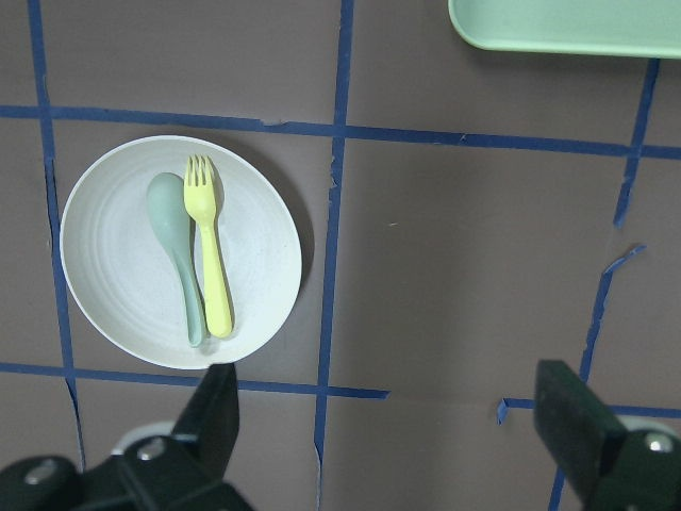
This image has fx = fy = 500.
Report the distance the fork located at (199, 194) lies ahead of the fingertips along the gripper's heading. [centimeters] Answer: Approximately 25 cm.
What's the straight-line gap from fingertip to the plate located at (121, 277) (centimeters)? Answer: Approximately 34 cm.
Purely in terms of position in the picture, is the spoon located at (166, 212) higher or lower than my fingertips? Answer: Higher.
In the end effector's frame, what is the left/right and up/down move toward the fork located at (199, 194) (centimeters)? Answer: Left: 14 cm / up: 4 cm.
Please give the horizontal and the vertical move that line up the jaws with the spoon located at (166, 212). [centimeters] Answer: Left: 16 cm / up: 2 cm.
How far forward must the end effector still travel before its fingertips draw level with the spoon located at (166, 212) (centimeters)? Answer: Approximately 25 cm.
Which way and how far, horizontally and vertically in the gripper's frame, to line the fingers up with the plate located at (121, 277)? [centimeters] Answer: Left: 21 cm / down: 4 cm.
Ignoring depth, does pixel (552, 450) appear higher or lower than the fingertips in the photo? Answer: Lower.
